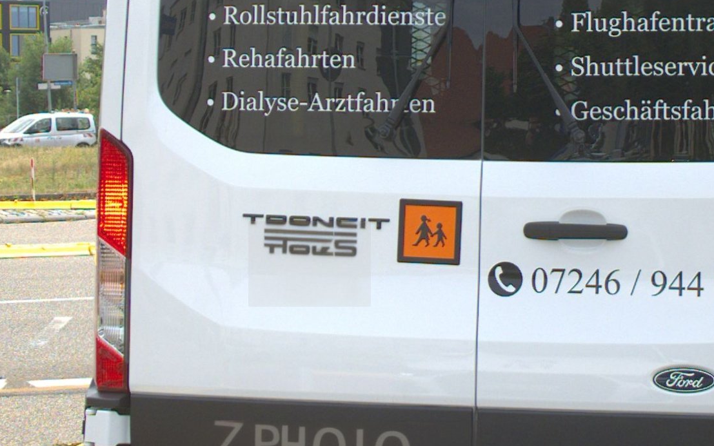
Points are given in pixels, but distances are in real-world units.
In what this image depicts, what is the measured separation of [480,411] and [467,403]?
5cm

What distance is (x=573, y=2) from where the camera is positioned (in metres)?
5.04

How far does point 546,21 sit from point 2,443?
5.48 metres

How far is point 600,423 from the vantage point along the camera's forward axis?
5.01 metres

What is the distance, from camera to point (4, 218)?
2447 cm

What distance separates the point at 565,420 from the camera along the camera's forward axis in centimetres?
502

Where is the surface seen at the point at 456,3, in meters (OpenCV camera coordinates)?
(0.23, -0.51, 5.12)

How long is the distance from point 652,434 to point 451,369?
475 mm

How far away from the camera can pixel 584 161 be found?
4939mm

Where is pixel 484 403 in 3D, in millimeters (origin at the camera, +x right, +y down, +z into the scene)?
(290, 409, 5036)

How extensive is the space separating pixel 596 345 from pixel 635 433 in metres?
0.21

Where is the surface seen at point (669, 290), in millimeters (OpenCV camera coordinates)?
(709, 152, 5009)

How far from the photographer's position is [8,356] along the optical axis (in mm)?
13079

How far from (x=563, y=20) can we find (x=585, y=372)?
31.3 inches

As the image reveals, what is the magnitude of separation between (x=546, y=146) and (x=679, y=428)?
708mm

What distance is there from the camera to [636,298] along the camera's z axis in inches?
198

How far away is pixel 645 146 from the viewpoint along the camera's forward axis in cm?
506

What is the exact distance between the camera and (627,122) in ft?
16.9
